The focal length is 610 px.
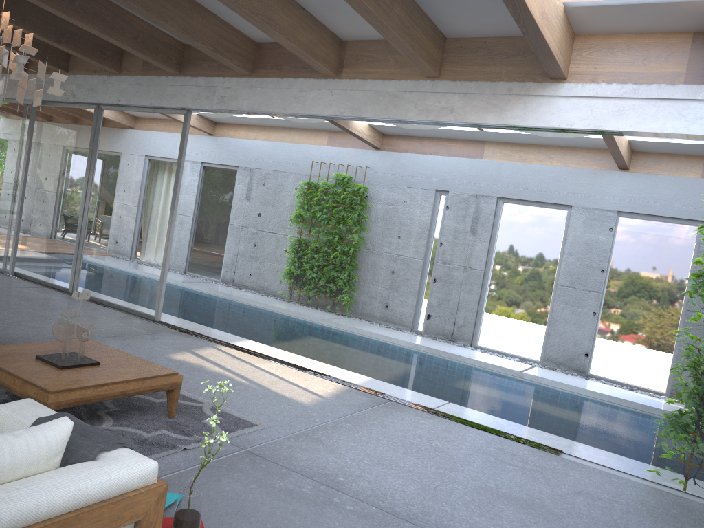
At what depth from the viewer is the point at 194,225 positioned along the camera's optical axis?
13448 mm

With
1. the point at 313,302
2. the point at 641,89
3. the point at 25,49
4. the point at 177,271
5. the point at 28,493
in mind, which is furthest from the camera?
the point at 177,271

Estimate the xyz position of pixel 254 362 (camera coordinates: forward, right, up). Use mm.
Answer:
(6574, -1049, -1064)

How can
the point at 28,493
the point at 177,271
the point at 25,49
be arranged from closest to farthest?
the point at 28,493 < the point at 25,49 < the point at 177,271

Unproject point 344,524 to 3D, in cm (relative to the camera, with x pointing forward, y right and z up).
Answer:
(332, -4, -142)

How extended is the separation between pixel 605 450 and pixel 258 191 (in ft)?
28.3

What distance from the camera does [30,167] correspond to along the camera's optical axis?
9.49 metres

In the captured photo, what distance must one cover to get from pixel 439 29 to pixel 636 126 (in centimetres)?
194

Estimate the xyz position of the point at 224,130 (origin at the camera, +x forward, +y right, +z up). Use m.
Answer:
(13.14, -2.75, 2.87)

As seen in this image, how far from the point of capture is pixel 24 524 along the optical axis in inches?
80.6

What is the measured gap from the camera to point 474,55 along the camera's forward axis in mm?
5592

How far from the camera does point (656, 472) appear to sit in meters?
4.66

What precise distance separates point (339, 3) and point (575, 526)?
4.58 meters

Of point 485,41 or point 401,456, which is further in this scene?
point 485,41

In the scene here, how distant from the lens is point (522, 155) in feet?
32.0

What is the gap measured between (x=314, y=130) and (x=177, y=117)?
4392 mm

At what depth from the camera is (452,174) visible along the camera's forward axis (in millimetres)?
10252

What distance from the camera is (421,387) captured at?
275 inches

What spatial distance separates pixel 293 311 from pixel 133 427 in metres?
6.50

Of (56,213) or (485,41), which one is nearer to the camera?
(485,41)

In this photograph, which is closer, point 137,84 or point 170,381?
point 170,381

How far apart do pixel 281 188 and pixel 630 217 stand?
641 cm

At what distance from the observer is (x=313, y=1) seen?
555cm
